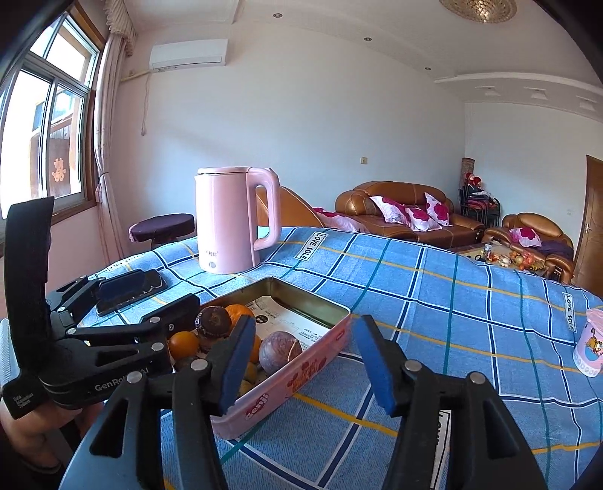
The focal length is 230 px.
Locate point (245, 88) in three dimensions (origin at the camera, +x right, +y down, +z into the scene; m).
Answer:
(-0.598, -1.759, 1.839)

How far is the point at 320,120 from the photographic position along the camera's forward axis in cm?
225.3

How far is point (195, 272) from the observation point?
449 millimetres

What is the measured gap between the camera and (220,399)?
0.067 meters

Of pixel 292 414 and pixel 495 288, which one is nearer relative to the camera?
pixel 292 414

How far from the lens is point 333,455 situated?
140mm

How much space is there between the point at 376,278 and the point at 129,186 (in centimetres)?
240.0

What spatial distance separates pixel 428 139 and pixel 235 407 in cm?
392.6

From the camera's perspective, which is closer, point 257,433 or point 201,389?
point 201,389

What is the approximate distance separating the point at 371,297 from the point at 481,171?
444.4 centimetres

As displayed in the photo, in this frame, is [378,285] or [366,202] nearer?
[378,285]

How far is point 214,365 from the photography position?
3.24 inches

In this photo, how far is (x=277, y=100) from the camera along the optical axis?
2.008 meters

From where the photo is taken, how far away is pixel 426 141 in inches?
113.55

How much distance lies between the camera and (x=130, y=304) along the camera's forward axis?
324 mm

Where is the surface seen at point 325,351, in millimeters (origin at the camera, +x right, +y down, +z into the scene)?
(22, 97, 230)

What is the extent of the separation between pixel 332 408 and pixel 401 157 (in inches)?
131.22
